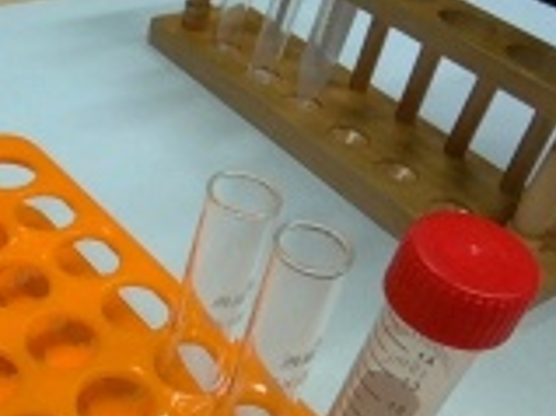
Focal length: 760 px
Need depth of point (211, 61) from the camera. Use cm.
38.7 cm.

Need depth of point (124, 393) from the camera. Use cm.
17.6 cm.

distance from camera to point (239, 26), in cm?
40.8 cm.

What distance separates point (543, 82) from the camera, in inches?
10.6 in.

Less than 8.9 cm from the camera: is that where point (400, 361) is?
No.

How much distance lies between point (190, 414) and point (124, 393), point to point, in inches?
0.7 in.

